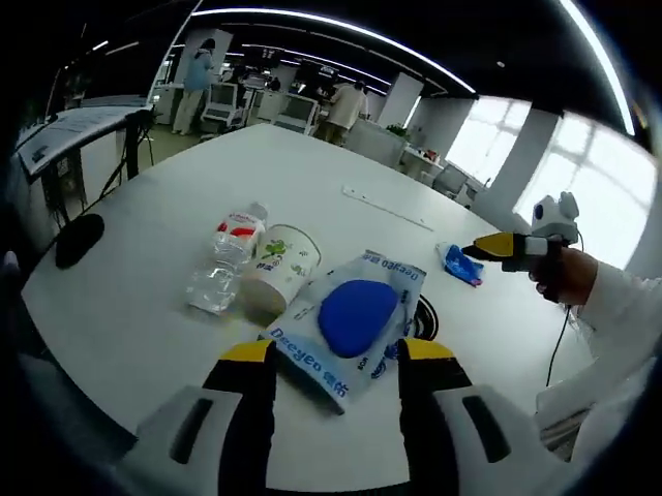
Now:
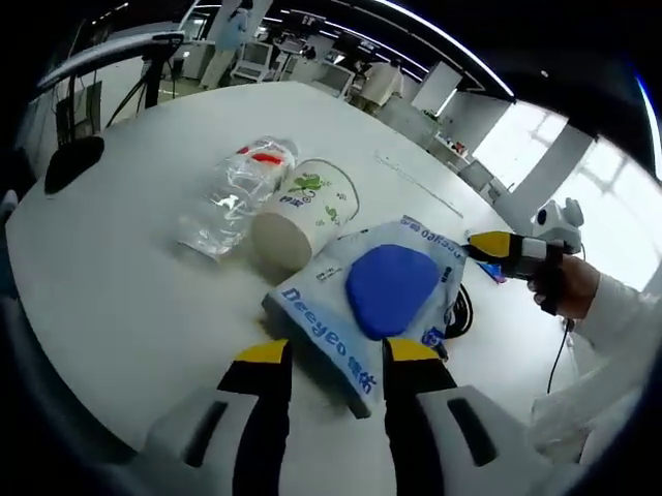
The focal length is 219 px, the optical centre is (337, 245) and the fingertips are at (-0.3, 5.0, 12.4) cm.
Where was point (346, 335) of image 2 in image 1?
[321, 356]
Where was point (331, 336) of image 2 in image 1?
[308, 358]
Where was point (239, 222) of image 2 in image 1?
[231, 284]
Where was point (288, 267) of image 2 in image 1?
[272, 312]
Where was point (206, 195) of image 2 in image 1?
[202, 267]
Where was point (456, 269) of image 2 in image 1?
[413, 290]
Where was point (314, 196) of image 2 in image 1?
[281, 259]
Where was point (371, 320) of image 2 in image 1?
[340, 343]
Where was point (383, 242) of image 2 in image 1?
[347, 279]
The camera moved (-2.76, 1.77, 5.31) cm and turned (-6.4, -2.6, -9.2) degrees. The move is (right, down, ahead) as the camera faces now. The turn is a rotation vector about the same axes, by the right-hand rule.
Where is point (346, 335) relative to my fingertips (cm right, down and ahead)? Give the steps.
Match in image 1: (321, 356)
Lens distortion: too large to triangulate
Depth ~ 14.2 cm
Right of the camera ~ 0.6 cm
Down from the camera ~ 6.2 cm
Offset = (right, down, depth) - fingertips = (0.6, 6.2, 14.2) - (-0.3, 5.0, 12.4) = (0.9, 1.2, 1.8) cm
Between the fingers? no
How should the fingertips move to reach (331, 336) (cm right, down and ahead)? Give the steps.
Match in image 1: (308, 358)
Lens distortion: too large to triangulate
Depth ~ 13.2 cm
Right of the camera ~ -0.4 cm
Down from the camera ~ 5.8 cm
Offset = (right, down, depth) - fingertips = (-0.4, 5.8, 13.2) - (-0.3, 5.0, 12.4) = (-0.1, 0.8, 0.8) cm
Between the fingers? maybe
